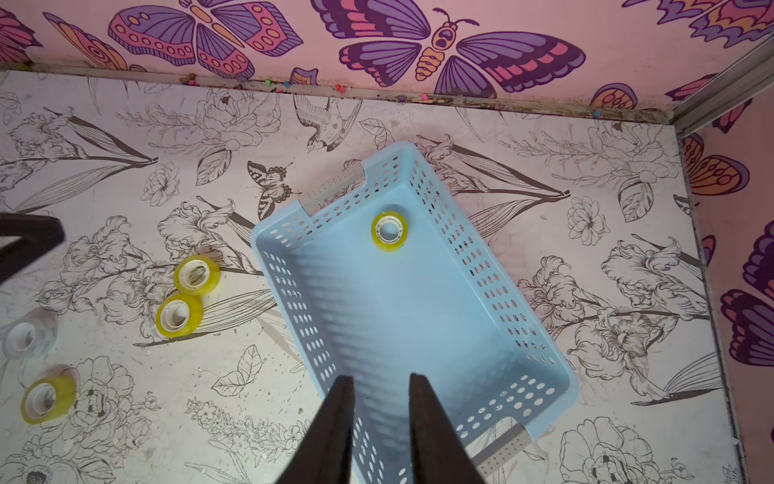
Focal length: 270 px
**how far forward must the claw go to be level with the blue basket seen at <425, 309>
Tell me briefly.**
About 0.212 m, forward only.

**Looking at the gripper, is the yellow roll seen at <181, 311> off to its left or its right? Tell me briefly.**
From what I can see, left.

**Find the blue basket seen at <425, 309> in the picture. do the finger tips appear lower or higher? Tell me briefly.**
The finger tips are lower in the picture.

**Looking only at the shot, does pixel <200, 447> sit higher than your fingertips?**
No.

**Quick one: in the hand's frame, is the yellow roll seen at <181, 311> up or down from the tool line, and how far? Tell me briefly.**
Go 0.151 m down.

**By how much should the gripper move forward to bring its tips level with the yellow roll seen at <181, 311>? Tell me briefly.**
Roughly 0.214 m.

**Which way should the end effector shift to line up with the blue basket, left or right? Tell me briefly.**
Right, as far as I can tell.

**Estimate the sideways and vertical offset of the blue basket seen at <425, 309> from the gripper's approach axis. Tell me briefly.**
Shift 0.056 m to the right and 0.144 m down.

